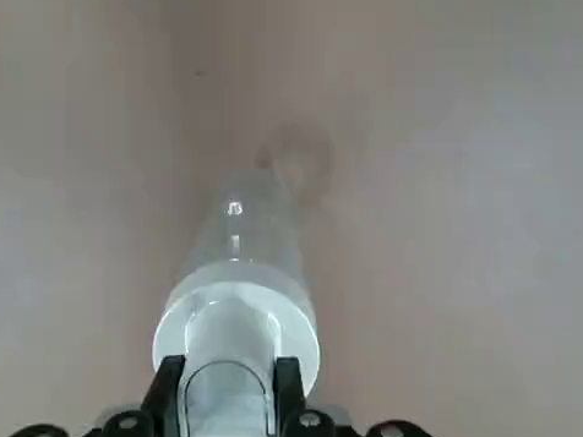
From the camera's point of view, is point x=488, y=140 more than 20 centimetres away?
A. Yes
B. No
A. Yes
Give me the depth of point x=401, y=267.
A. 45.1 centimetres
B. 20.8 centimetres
A. 45.1 centimetres
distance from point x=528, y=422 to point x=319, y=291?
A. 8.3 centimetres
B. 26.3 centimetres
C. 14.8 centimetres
B. 26.3 centimetres
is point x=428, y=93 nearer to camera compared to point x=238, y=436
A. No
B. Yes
A. No
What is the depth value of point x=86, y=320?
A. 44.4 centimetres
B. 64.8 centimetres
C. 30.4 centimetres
A. 44.4 centimetres
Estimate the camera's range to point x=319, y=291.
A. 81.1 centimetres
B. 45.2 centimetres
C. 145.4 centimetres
B. 45.2 centimetres
